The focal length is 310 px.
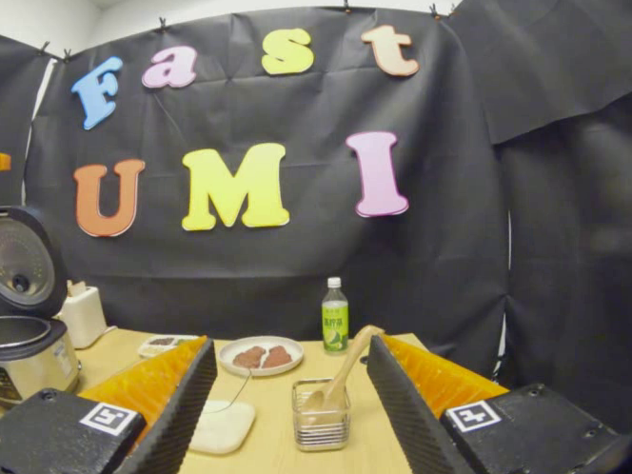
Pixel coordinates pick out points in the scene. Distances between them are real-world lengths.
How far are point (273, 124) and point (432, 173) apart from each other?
57.0cm

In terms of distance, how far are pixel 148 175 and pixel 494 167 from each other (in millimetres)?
1218

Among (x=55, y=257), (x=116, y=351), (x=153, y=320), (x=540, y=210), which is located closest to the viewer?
(x=55, y=257)

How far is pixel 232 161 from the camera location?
0.972m

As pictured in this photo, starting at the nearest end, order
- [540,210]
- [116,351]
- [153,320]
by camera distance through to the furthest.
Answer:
[116,351], [540,210], [153,320]

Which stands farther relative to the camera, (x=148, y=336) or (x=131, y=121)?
(x=131, y=121)

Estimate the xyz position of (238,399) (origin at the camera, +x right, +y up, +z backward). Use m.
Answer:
(-0.137, -0.351, -0.494)

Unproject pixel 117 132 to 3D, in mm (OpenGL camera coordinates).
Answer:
(-753, 449, -934)

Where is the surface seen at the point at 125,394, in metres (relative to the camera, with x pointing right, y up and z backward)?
(-0.068, -0.068, -0.083)

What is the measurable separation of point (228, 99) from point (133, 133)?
1.291 feet

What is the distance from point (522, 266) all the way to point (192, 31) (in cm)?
164.1

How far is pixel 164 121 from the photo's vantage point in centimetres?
95.8

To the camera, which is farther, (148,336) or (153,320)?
(153,320)

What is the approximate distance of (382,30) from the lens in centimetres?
96.5

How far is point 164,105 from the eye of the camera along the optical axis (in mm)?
959

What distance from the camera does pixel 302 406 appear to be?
0.370 metres

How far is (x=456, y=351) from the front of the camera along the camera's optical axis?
0.975 metres

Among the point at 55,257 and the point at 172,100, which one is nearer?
the point at 55,257

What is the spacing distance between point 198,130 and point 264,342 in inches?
32.09

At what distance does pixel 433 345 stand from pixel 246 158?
98.3 centimetres

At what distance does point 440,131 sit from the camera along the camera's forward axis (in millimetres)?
950

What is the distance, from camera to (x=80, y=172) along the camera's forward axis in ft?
2.968

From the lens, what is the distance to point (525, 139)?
764mm
